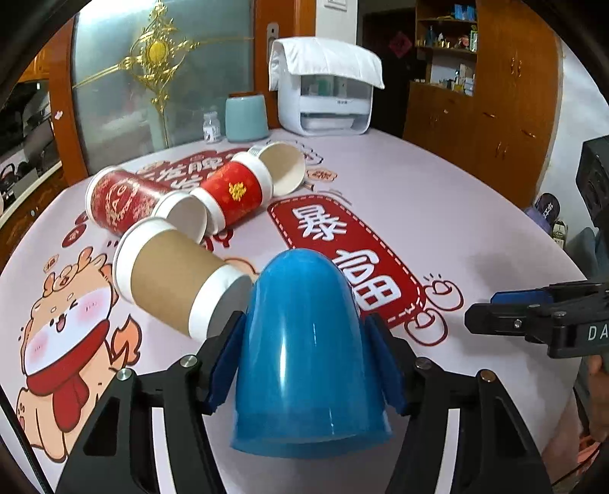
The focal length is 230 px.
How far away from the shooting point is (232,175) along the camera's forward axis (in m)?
0.221

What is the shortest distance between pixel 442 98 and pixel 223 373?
2.254 metres

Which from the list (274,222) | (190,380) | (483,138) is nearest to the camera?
(190,380)

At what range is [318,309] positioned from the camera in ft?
0.306

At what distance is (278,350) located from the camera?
0.084 meters

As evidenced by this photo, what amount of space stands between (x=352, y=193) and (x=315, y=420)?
0.994 ft

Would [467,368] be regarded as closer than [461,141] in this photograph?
Yes

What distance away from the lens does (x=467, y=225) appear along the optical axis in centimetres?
27.9

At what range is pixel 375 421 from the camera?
0.066m

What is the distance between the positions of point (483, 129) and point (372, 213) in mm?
1764

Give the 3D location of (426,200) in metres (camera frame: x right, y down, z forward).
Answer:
(0.193, -0.090, 0.323)

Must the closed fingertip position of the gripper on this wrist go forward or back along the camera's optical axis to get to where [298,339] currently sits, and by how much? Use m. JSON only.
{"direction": "back", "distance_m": 0.046}

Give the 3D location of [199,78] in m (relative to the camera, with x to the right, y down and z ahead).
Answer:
(-0.311, -0.540, 0.498)

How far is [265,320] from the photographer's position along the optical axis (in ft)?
0.307

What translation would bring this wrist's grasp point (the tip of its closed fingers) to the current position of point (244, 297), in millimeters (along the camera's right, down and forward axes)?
(-38, -9, 16)

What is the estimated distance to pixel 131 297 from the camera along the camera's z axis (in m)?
0.124

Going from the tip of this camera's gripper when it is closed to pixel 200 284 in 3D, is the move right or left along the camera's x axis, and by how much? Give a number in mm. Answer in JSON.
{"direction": "left", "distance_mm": 56}

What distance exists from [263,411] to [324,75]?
68.0 cm

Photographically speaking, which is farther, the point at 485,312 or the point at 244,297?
the point at 244,297

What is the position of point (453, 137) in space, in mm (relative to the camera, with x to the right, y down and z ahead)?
(1228, -987, 1438)

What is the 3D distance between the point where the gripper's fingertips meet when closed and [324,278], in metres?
0.037

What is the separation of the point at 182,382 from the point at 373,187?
13.82 inches

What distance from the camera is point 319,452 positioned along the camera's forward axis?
0.243 feet

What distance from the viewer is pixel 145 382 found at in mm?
63

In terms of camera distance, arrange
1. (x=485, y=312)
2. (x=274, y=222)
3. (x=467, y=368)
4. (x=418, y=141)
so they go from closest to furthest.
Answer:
(x=485, y=312) → (x=467, y=368) → (x=274, y=222) → (x=418, y=141)

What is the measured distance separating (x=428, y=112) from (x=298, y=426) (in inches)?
90.93

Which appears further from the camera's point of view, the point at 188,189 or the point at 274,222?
the point at 188,189
